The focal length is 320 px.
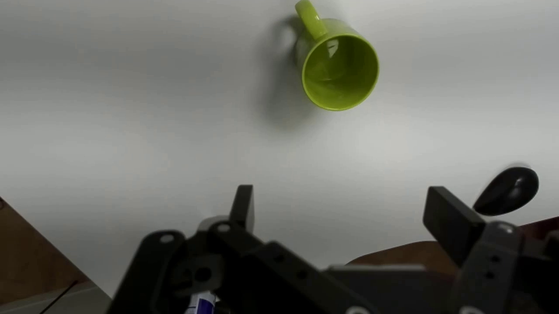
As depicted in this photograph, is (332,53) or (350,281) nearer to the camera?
(350,281)

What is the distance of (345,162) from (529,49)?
0.30m

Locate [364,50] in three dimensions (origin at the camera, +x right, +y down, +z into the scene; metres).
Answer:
(0.096, -0.125, 0.371)

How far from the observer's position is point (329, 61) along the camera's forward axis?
1.428ft

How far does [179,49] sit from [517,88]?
0.49 m

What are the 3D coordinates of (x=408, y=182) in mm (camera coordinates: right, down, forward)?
(222, 41, 561)

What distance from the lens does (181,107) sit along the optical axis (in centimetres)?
46.3

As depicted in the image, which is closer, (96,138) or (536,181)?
(96,138)

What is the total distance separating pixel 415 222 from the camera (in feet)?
2.02

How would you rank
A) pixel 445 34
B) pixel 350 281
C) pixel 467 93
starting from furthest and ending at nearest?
pixel 467 93
pixel 445 34
pixel 350 281

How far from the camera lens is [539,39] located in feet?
1.43

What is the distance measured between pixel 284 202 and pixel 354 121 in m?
0.19

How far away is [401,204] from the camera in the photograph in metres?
0.59

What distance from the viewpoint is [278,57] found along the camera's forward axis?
432mm

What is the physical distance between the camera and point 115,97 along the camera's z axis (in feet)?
1.48

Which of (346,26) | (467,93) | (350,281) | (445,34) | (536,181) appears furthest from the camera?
(536,181)

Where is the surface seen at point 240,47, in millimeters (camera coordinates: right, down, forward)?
(-54, -147, 423)

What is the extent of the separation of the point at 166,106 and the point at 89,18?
0.450 ft

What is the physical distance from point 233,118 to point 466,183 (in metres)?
0.42

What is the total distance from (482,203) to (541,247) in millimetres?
541

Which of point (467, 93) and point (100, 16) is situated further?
point (467, 93)

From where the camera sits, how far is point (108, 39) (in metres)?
0.41

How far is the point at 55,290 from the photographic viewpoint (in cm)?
168.2
